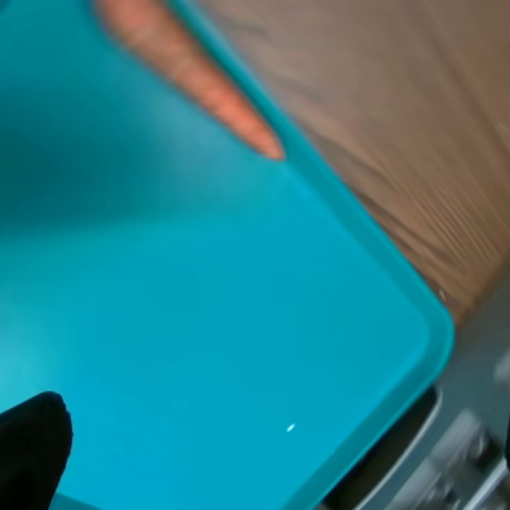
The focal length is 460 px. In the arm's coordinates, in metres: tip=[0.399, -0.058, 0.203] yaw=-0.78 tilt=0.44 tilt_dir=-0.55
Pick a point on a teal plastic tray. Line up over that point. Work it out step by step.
Teal plastic tray: at (88, 257)
Spot straight below the gripper: (142, 202)
Gap right in the image: about -0.033 m
Gap up in the image: about -0.030 m
Image right, in the arm's axes = (cos(yaw), sin(yaw)) = (cos(-0.78), sin(-0.78)) = (0.711, -0.703)
Image up, in the arm's axes = (-sin(yaw), cos(yaw)) = (0.703, 0.711)
Move = gap right * image right + gap up * image up = -0.033 * (0.711, -0.703) + (-0.030) * (0.703, 0.711) = (-0.045, 0.002) m
Goal = tip + move = (0.399, -0.058) + (-0.045, 0.002) = (0.354, -0.056) m
Distance to move = sqrt((-0.045)^2 + 0.002^2) = 0.045 m
Lined up to begin with (within 0.02 m)? 0.045 >= 0.02, so no
